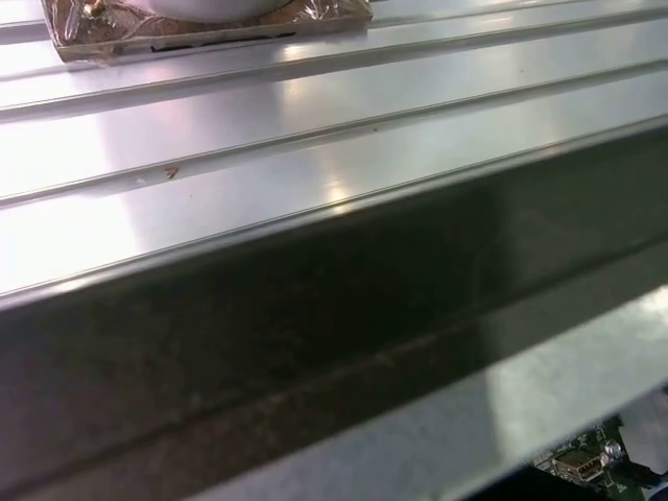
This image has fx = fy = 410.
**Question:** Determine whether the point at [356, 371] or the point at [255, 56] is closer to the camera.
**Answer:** The point at [356, 371] sits closer.

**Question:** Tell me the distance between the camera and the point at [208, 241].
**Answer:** 199 millimeters, roughly.

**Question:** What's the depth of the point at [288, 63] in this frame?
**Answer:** Maybe 225 millimeters.

